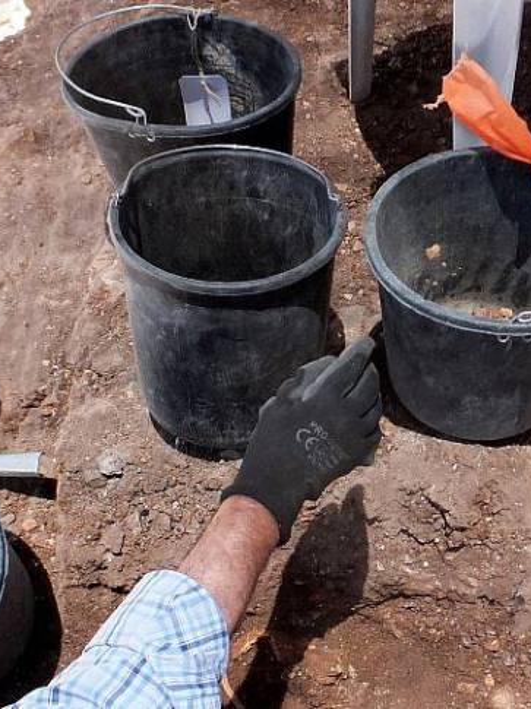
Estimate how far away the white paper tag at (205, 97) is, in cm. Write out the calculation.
Edge pixels: (181, 100), (231, 100)
Real size ≈ 17.1 cm
Apparent size = 231 - 181 = 50 px
Focal length ≈ 800 px
Distance from the camera = focal length * real size / apparent size = 800 * 17.1 / 50 = 273.6 cm
